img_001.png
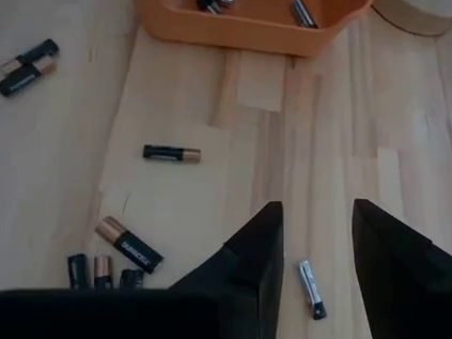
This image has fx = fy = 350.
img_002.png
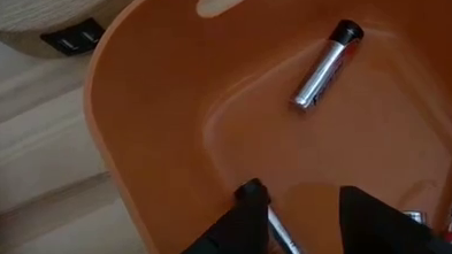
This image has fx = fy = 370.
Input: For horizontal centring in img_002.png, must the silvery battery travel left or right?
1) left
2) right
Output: 1)
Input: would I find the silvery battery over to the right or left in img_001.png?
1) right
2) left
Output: 1)
